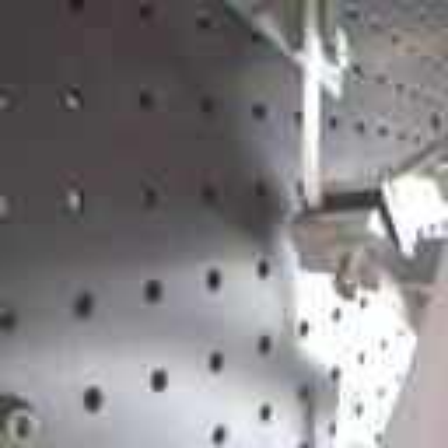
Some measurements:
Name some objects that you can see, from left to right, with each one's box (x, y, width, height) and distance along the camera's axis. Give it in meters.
metal bolt: [7, 410, 31, 34]; 0.098 m
metal bracket: [224, 0, 126, 98]; 0.147 m
white rod: [301, 0, 21, 206]; 0.131 m
metal bolt: [326, 28, 24, 42]; 0.164 m

